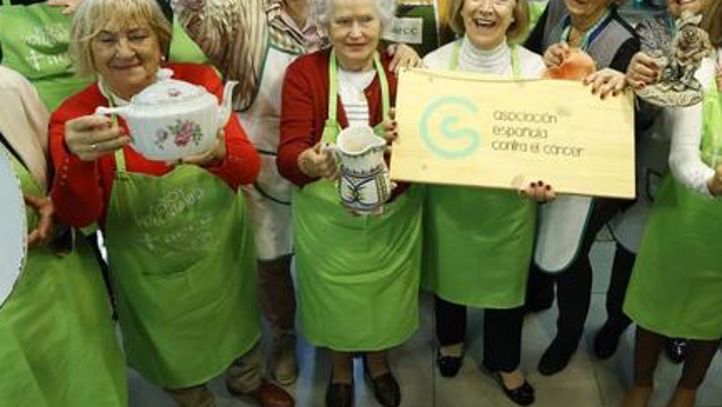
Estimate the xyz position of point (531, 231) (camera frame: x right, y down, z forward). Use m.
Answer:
(0.61, 0.10, 2.51)

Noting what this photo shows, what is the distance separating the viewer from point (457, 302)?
2.74 m

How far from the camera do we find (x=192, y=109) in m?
1.67

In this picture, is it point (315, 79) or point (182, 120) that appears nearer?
point (182, 120)

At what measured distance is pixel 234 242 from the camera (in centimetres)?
248

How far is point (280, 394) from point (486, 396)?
84 cm

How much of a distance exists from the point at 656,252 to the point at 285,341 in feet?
5.11

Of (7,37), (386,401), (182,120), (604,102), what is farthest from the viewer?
(386,401)

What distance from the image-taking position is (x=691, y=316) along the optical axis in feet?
8.04

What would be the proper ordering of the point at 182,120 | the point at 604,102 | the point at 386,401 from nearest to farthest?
the point at 182,120 < the point at 604,102 < the point at 386,401

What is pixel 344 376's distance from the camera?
9.85 feet

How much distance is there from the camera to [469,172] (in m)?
2.11

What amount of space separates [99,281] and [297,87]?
0.86 m

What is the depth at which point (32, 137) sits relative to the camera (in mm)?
2015

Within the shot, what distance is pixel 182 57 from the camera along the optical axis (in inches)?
88.2

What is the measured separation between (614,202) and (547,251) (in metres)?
0.30

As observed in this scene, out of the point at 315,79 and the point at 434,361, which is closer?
the point at 315,79

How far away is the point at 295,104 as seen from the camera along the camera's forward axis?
222 cm

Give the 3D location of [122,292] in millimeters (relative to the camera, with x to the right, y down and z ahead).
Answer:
(-747, 276, 2472)

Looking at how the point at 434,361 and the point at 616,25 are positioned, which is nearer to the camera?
the point at 616,25

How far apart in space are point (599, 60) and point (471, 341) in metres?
1.53

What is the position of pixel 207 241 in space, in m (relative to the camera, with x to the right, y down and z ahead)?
(-0.46, 0.11, 2.33)

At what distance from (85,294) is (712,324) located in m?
2.05
